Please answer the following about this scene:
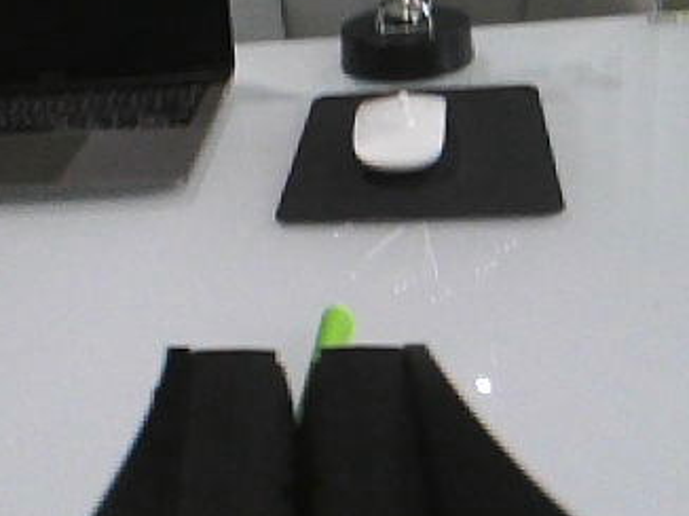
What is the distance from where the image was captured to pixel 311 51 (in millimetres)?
870

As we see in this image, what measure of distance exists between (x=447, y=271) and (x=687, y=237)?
125 millimetres

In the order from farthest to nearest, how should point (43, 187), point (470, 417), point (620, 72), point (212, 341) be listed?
point (620, 72) > point (43, 187) > point (212, 341) > point (470, 417)

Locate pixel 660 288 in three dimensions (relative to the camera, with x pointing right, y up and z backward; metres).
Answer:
(0.148, -0.013, -0.507)

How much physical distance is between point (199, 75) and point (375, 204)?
274 mm

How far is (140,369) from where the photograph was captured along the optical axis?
0.481 metres

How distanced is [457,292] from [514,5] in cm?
57.5

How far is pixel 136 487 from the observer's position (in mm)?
92

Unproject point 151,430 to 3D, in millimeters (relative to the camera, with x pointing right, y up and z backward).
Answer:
(-19, -16, -101)

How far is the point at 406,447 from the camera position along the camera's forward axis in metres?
0.103

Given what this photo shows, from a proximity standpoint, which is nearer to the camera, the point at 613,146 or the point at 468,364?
the point at 468,364

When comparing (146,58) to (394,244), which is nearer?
(394,244)

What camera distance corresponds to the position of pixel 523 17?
3.305 ft

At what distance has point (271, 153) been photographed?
2.255ft

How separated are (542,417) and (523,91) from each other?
0.361 meters

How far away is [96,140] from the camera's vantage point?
70.6cm

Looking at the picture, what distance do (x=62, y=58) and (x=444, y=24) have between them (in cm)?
31.0

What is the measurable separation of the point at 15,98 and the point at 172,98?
5.22 inches

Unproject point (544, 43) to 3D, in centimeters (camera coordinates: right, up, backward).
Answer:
(16.1, 17.3, -84.0)

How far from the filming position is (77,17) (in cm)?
81.3

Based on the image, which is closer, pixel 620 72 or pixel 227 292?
pixel 227 292

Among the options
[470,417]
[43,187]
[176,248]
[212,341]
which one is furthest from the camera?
[43,187]

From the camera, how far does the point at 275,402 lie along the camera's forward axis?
0.356ft
